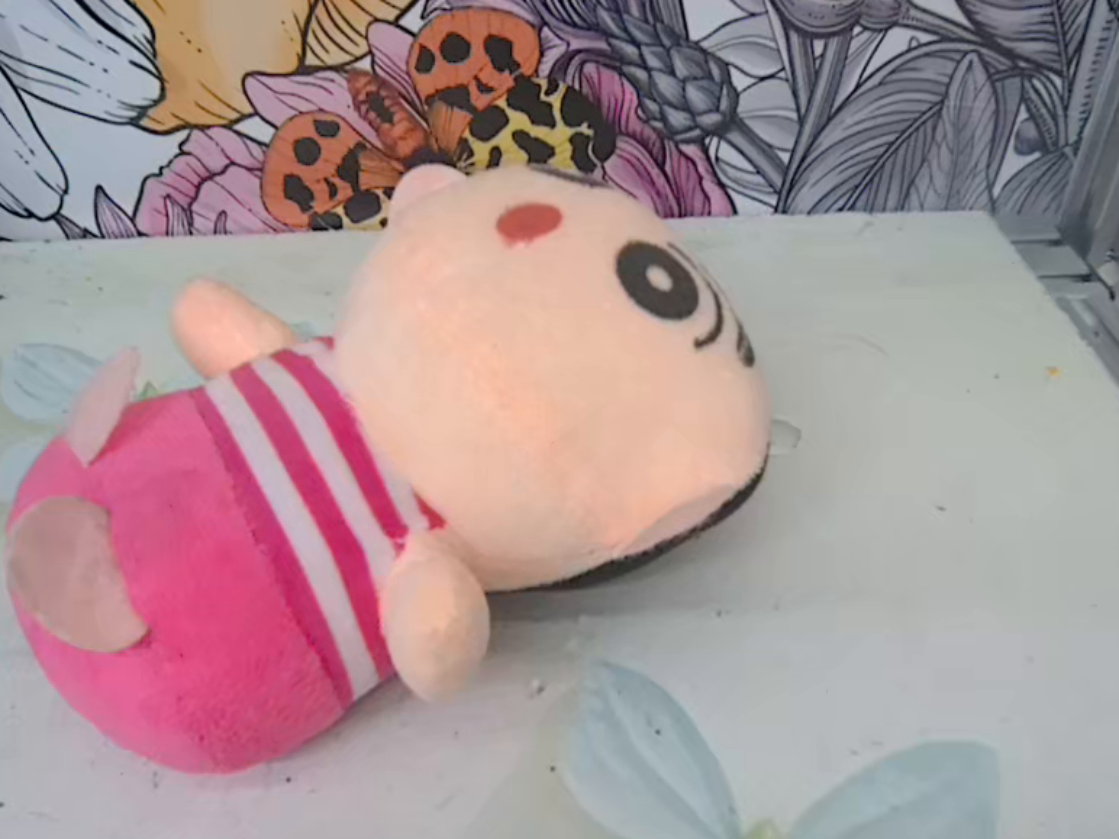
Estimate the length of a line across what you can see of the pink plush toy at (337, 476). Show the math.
Actual size ≈ 16.0 cm
Edges: (44, 666), (684, 253)
Apparent size = sqrt((684 - 44)^2 + (666 - 253)^2) = 762 px
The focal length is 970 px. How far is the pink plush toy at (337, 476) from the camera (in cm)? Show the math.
Distance = focal length * actual size / apparent size = 970 * 16.0 / 762 = 20.4 cm
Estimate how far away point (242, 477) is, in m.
0.201
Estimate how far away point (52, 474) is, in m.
0.204
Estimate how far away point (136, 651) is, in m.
0.190
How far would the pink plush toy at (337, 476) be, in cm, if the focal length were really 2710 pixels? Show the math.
Distance = focal length * actual size / apparent size = 2710 * 16.0 / 762 = 56.9 cm
